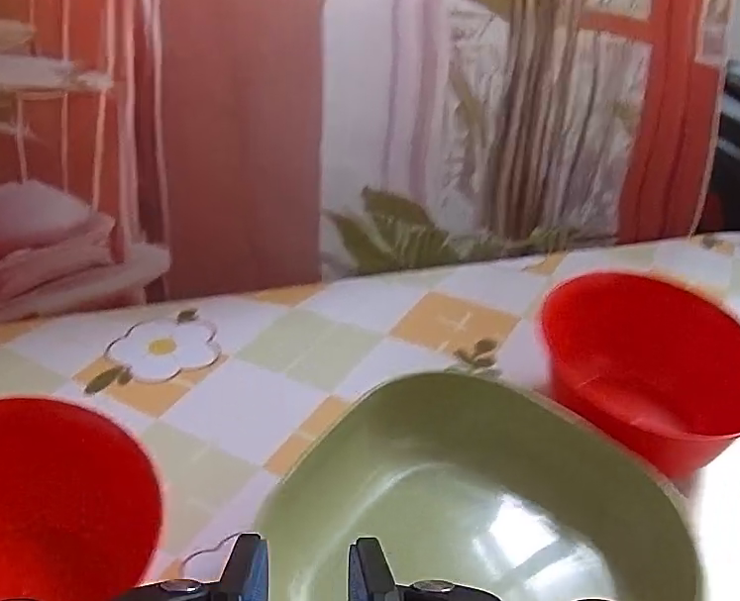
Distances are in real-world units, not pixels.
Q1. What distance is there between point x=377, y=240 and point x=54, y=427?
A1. Roughly 358 mm

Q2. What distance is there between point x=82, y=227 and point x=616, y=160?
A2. Roughly 450 mm

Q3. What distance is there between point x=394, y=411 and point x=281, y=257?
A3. Roughly 299 mm

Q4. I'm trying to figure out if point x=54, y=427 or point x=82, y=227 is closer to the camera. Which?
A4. Point x=54, y=427

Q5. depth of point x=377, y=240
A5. Roughly 580 mm

